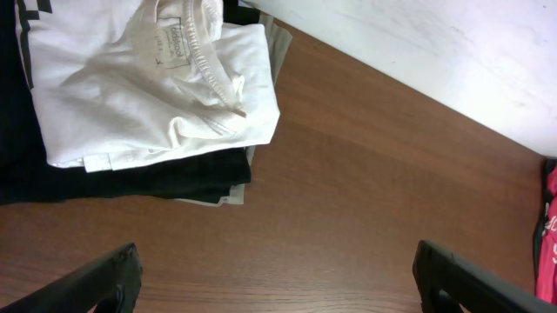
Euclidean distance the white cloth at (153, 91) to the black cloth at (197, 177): 10.4 centimetres.
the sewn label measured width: 2.6 centimetres.
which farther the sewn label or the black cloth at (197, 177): The black cloth.
